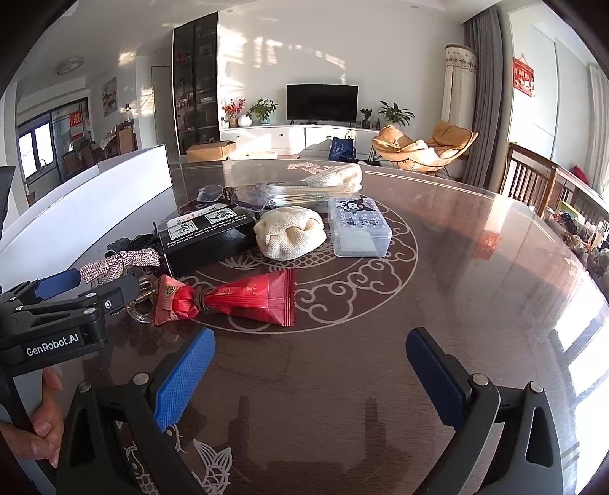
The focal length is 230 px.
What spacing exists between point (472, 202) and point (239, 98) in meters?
3.30

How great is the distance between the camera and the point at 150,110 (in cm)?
302.8

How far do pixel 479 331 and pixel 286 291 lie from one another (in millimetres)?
178

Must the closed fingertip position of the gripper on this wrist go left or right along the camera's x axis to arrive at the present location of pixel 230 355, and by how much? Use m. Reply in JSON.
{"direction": "left", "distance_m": 0.058}

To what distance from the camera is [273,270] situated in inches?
9.09

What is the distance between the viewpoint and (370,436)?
0.357 feet

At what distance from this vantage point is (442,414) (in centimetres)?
6.4

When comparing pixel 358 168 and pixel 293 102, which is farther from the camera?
pixel 293 102

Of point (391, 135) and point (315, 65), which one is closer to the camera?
point (391, 135)

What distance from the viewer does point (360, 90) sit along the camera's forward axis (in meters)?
2.29

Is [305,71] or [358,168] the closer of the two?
[358,168]

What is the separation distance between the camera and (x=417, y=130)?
237.2 centimetres

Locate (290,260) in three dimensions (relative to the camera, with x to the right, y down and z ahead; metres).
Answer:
(-0.019, -0.001, 0.243)

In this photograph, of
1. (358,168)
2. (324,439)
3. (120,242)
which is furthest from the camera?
(358,168)

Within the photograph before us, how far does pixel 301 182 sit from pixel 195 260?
20.3 cm

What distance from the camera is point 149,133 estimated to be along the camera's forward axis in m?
3.27

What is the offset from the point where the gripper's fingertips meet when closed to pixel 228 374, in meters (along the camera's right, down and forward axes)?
(-0.056, 0.041, 0.013)

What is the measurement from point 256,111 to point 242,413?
330.9 cm

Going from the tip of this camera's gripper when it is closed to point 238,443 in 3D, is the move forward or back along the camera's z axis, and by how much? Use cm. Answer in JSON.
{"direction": "back", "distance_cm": 2.6}

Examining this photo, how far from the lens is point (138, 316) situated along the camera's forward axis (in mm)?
158

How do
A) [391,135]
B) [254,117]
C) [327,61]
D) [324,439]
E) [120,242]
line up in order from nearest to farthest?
[324,439] < [120,242] < [391,135] < [327,61] < [254,117]

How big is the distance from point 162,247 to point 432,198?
45.3 centimetres

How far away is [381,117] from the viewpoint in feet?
7.89

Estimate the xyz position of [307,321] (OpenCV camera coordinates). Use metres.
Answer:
(-0.001, 0.048, 0.181)

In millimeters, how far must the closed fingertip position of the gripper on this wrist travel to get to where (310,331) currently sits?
48

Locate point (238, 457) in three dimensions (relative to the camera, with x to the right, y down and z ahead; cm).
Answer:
(-4.1, 11.4, 9.6)

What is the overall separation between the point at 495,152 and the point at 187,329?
277.6 centimetres
